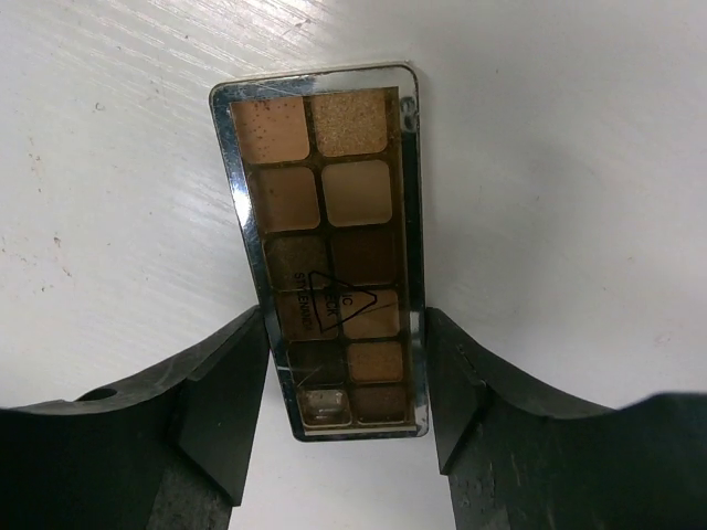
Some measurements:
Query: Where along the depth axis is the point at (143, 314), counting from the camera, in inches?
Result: Roughly 5.9 in.
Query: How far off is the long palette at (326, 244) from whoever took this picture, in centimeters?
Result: Roughly 13.0 cm.
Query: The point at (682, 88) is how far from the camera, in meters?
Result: Roughly 0.113 m.
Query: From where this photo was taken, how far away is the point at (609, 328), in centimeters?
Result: Roughly 15.0 cm.
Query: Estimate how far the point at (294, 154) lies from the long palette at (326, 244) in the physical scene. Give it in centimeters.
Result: Roughly 2.8 cm.
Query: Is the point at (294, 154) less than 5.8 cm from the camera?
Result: No.
